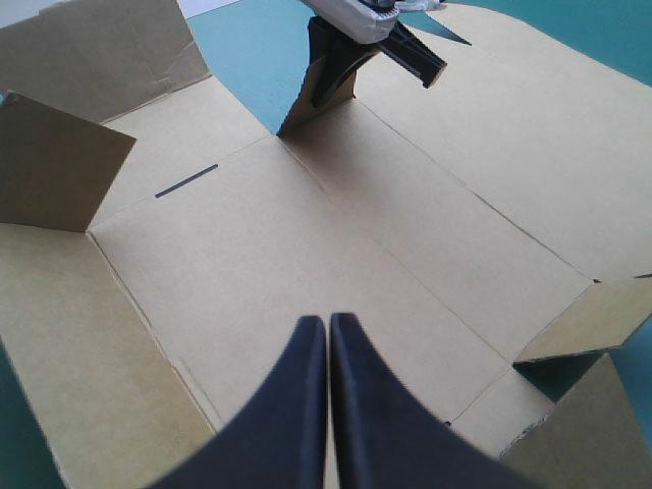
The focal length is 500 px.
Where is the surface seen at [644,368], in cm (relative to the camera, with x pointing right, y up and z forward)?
(20.9, -9.7, 33.0)

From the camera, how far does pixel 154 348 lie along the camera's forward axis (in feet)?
1.164

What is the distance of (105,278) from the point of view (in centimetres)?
39.0

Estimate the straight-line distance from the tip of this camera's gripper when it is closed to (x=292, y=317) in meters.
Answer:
0.257

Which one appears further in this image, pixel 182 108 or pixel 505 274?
pixel 182 108

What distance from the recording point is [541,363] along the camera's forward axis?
0.337 meters

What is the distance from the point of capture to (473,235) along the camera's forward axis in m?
0.414

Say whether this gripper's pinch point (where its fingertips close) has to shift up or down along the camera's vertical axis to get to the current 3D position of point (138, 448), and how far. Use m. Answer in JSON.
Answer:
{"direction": "down", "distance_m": 0.087}

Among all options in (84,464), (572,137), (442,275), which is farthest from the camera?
(572,137)

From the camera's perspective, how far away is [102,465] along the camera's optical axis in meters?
0.237

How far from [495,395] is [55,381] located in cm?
25.8

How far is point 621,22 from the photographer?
24.96 inches

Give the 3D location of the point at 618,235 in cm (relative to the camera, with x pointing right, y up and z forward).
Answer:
(23.7, -1.3, 40.6)

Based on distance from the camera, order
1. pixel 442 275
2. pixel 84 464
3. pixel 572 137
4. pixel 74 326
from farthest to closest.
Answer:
pixel 572 137
pixel 442 275
pixel 74 326
pixel 84 464

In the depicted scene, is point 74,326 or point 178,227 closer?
point 74,326

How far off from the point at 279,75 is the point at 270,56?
0.046m

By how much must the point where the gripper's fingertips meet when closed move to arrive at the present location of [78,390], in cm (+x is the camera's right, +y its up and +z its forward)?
(-12.9, -5.9, 14.8)

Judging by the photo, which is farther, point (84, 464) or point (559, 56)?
point (559, 56)

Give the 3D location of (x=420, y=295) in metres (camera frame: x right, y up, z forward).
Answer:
(0.074, -0.058, 0.379)

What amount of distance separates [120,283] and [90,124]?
0.408ft

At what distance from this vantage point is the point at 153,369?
1.089 ft

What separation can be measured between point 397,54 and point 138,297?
28.1 centimetres

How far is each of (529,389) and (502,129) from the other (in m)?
0.271

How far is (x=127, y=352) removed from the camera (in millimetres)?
327

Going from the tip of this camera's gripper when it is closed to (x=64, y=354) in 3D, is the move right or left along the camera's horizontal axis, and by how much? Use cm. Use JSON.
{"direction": "left", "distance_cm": 14.5}

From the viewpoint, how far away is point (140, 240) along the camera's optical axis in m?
0.431

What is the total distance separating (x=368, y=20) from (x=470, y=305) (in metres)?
0.217
